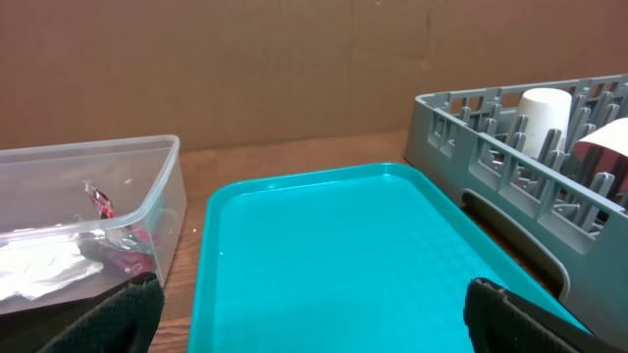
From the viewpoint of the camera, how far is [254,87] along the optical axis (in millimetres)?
558

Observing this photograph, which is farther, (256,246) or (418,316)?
(256,246)

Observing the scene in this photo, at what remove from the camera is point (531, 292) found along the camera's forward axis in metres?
0.285

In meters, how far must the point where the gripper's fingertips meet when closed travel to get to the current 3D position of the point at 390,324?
0.210

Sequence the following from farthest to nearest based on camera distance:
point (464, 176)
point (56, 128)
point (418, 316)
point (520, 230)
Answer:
point (56, 128) → point (464, 176) → point (520, 230) → point (418, 316)

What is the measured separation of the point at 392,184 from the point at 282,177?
162mm

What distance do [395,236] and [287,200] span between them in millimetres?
154

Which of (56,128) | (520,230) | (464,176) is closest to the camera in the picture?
(520,230)

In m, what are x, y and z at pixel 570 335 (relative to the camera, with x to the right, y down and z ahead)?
(0.050, 0.031, 0.061)

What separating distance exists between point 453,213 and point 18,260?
1.412 feet

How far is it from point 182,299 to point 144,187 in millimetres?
184

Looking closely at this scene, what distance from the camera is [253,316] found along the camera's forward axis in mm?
283

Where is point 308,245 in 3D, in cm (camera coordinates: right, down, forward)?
(-0.7, 7.7, 36.1)

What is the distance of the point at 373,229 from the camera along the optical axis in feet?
1.245

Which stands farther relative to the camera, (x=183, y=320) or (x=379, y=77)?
(x=379, y=77)

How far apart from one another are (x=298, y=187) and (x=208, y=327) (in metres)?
0.238

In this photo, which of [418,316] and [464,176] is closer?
[418,316]

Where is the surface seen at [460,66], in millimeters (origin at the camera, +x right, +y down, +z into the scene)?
(282, -216, 613)

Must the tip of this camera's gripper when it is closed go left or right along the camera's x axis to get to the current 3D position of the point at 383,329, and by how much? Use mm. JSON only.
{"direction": "right", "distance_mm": 59}

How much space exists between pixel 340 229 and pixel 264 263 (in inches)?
3.93

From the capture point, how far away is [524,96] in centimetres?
44.6

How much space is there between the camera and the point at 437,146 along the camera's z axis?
0.455 meters

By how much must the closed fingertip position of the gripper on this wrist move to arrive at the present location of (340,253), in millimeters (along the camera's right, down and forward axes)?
(28, 49, 253)

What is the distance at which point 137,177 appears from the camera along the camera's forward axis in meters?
0.412

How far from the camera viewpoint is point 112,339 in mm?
74

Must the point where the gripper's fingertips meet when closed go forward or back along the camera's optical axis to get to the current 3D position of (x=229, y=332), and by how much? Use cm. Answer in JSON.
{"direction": "forward", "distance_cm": 17.4}

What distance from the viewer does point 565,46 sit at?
2.089 ft
